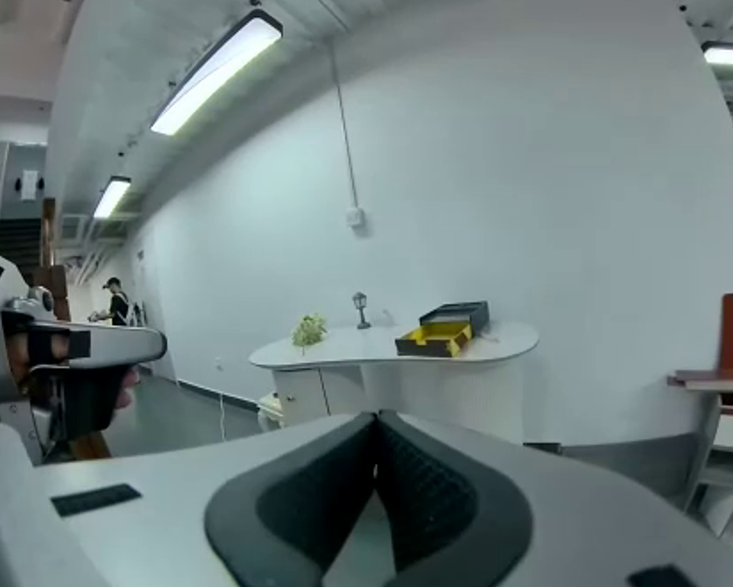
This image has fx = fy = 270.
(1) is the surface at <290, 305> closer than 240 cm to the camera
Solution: Yes.
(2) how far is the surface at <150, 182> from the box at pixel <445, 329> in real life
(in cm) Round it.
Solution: 399
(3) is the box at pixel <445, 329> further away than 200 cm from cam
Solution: No.
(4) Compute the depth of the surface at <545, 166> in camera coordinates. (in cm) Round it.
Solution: 93
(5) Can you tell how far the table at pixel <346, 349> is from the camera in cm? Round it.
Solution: 104
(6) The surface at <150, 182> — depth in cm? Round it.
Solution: 284
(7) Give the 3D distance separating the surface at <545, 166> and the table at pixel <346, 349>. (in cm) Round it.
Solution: 114
